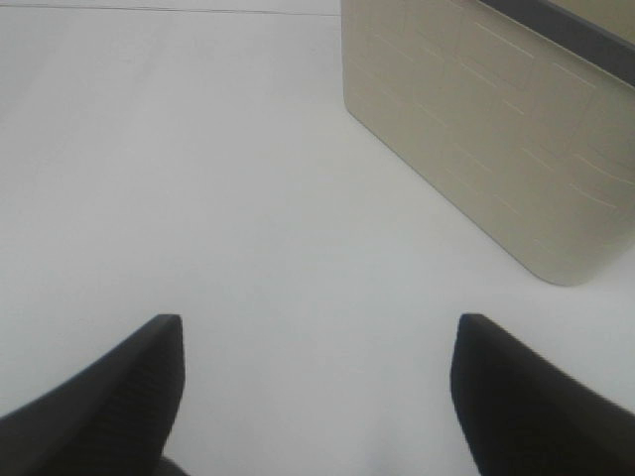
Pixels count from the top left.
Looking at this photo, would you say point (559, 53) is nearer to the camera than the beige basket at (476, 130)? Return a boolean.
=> true
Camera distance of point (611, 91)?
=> Looks like 27.3 cm.
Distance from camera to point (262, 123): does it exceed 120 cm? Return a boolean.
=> false
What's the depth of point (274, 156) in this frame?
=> Close to 50.8 cm.
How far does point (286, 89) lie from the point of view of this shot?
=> 57.9 cm.
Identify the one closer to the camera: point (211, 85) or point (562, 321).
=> That would be point (562, 321).
